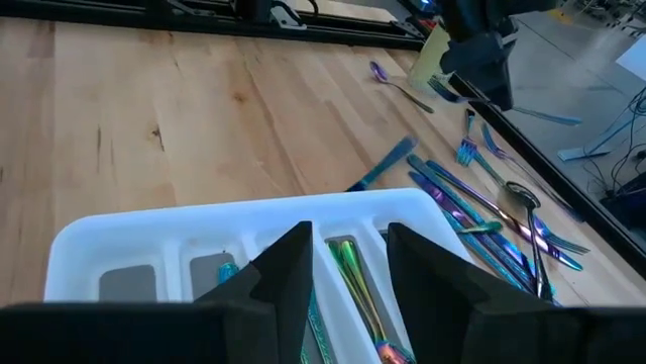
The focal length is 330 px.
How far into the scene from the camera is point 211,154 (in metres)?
0.34

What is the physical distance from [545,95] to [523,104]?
1.566 feet

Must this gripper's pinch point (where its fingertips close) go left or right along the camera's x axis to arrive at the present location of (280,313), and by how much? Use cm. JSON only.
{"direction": "left", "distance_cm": 1.8}

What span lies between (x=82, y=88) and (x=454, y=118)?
526 millimetres

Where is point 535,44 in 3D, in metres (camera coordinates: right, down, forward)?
(2.525, -1.579, 3.831)

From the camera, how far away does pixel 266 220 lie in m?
0.27

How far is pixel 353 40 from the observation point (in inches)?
24.28

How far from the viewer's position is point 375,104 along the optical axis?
0.51 meters

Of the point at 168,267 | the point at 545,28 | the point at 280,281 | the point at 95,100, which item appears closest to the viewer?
the point at 280,281

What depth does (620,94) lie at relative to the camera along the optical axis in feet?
11.36

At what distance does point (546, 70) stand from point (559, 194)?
365.5 cm

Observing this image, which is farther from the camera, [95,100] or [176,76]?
[176,76]

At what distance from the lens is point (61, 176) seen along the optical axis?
27.3cm

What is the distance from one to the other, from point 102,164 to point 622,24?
6645mm

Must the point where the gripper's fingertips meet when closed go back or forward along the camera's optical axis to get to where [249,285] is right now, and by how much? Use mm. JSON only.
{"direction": "back", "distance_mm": 46}

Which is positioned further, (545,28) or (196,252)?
(545,28)

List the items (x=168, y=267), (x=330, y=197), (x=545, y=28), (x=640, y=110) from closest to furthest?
(x=168, y=267) < (x=330, y=197) < (x=640, y=110) < (x=545, y=28)

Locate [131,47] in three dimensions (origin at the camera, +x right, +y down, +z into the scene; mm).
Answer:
(-239, -167, 411)

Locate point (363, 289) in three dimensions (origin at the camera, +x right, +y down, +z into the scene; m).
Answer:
(0.038, 0.097, 0.290)

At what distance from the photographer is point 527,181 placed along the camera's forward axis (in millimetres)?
503

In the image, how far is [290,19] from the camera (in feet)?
1.79

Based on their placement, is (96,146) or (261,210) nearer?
(261,210)

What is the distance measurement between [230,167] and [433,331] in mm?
294

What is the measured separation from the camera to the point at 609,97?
10.911ft

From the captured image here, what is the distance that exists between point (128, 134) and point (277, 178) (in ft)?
0.50

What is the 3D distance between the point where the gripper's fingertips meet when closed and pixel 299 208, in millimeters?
172

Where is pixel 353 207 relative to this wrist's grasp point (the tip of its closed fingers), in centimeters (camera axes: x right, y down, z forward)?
(2.0, 0.8, 19.8)
